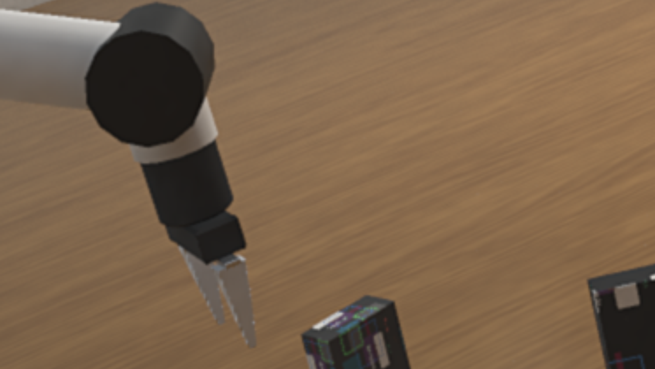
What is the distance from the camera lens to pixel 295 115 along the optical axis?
287.5 centimetres

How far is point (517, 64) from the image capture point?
284.5 cm

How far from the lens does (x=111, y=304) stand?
7.102ft

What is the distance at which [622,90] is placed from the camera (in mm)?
2547

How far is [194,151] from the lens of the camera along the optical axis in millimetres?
1308

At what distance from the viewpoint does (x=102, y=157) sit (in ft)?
9.58
